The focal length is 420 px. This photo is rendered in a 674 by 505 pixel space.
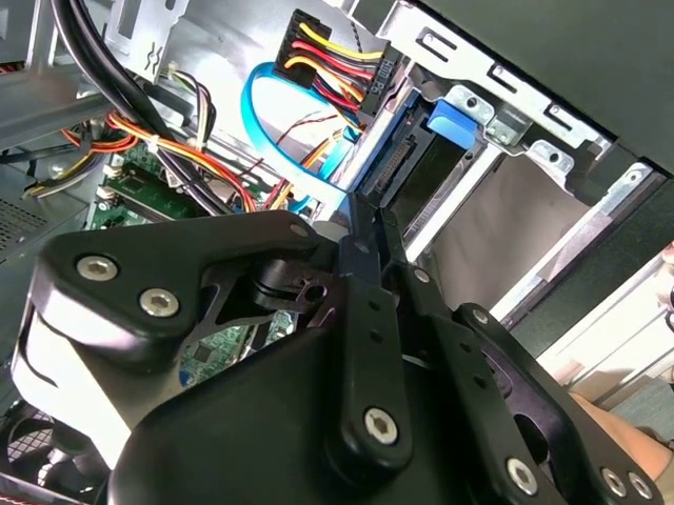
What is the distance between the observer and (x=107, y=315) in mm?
66

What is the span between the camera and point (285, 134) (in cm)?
30.9

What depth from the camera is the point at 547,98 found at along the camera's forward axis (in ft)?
0.41

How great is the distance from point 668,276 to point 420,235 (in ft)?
0.93

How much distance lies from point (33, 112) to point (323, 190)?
0.525 ft

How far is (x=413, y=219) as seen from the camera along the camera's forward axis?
16.8 cm

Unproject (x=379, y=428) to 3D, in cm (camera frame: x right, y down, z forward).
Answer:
(0.7, 2.7, 6.3)

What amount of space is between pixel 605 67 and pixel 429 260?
0.21 metres

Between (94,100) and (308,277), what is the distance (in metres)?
0.22

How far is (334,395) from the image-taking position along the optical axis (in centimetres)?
6.9

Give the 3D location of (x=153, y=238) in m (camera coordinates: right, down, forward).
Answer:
(-0.037, -0.002, 0.084)

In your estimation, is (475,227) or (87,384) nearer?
(87,384)

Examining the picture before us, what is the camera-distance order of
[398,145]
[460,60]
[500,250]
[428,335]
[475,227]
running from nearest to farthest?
1. [428,335]
2. [460,60]
3. [398,145]
4. [500,250]
5. [475,227]

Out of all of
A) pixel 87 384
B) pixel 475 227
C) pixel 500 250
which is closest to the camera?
pixel 87 384

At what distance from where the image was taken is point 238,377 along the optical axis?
0.07m

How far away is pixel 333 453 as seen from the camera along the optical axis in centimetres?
6.2

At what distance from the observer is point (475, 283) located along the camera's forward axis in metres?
0.24

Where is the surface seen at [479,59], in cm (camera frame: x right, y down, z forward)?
(4.3, -5.7, 12.3)

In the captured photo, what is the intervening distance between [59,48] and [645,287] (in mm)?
437

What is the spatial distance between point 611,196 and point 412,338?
92 mm

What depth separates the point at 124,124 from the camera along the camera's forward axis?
0.21 m

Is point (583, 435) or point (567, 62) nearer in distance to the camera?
point (583, 435)

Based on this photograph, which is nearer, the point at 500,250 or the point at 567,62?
the point at 567,62
